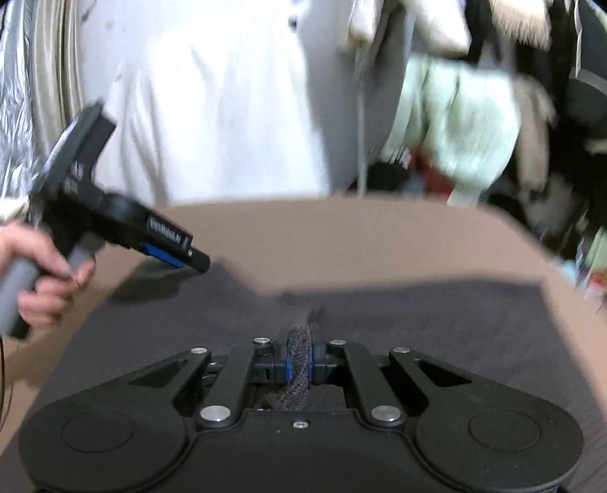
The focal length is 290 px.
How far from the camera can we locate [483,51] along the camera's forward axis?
805 mm

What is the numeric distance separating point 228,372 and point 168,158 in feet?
2.70

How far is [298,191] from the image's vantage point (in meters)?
0.82

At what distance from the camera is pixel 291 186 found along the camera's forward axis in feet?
2.67

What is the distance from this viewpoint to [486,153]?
84.5 cm

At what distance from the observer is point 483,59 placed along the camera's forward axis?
81.4 centimetres

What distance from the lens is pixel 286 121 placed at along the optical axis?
76.8 centimetres

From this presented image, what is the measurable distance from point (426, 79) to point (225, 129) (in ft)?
2.31

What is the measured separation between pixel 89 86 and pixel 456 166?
1634 millimetres

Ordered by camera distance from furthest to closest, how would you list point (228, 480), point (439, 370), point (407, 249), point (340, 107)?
point (340, 107), point (407, 249), point (439, 370), point (228, 480)

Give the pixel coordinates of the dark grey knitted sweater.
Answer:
[440,325]

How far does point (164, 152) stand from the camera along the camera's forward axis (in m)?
0.74

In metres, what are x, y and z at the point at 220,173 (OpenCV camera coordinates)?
(-0.234, -0.210, 0.790)

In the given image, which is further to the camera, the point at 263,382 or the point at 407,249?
the point at 407,249

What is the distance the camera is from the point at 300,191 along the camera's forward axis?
820 mm

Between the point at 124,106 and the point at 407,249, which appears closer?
the point at 407,249

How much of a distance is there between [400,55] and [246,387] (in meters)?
0.99

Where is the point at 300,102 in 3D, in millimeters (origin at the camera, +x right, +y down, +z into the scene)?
(-6, -409, 758)
